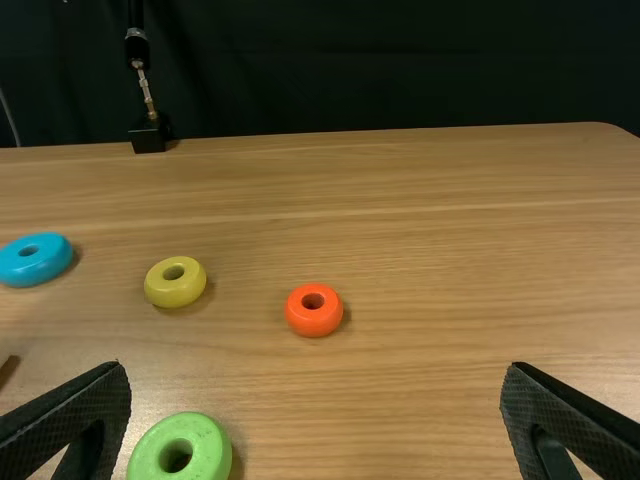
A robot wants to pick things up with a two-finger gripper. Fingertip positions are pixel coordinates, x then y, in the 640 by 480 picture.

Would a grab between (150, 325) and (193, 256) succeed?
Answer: Yes

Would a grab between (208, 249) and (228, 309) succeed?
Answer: No

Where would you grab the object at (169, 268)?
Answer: [[135, 302], [218, 274]]

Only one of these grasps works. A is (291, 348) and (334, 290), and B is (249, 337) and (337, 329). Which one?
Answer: A

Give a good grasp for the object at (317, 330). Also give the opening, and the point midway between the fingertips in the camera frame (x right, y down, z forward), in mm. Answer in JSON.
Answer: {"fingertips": [[272, 319], [357, 315]], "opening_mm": 64, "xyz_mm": [1, 57, 294]}

